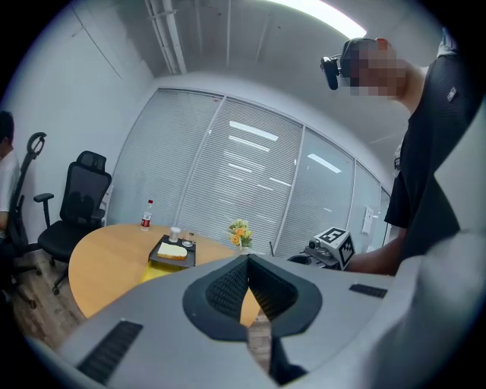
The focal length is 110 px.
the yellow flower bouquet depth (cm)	46.9
